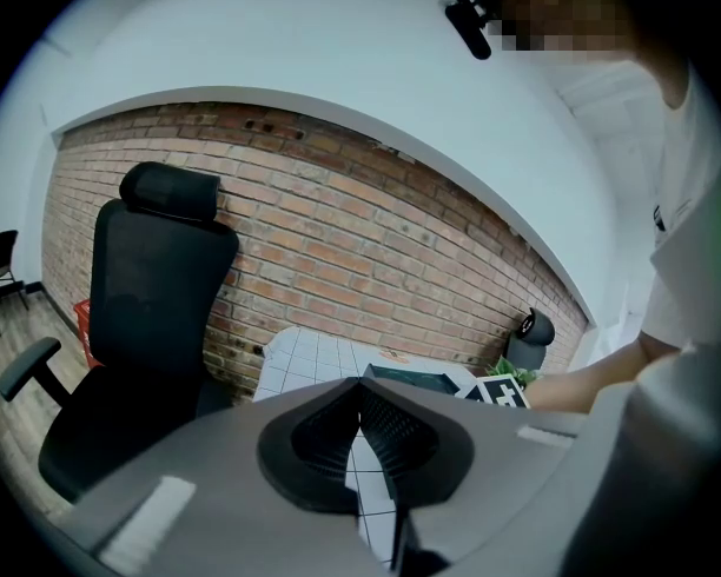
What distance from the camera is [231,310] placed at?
53.7 centimetres

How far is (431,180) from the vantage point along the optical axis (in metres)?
0.567

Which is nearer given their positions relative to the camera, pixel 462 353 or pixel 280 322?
pixel 280 322

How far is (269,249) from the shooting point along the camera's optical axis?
524mm

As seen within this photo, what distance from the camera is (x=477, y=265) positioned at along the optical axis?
67.3cm

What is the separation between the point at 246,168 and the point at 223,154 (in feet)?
0.386

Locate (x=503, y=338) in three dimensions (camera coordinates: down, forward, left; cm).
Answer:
(27.0, 80.0, -77.9)

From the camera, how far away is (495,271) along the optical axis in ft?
2.294

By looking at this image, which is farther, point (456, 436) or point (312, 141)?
point (312, 141)

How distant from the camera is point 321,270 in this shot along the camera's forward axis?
568 mm

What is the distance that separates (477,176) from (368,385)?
0.660m

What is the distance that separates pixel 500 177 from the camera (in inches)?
18.43

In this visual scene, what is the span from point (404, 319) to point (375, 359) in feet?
0.628

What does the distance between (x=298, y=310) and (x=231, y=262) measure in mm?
267

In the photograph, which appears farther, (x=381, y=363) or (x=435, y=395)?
(x=381, y=363)

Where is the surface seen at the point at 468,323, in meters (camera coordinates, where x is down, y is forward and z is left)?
(0.155, 0.724, -0.485)

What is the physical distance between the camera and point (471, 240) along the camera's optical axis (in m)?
0.645

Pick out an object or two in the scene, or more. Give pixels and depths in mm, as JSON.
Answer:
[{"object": "brick wall", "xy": [370, 250], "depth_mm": 583}]
